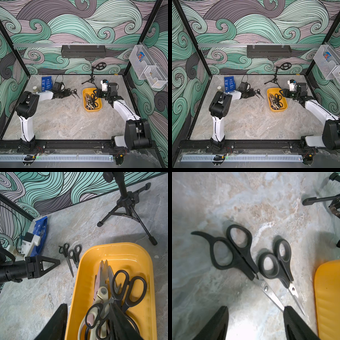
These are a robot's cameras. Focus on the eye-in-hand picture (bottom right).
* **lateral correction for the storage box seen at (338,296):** right
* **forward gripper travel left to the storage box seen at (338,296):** 46 millimeters
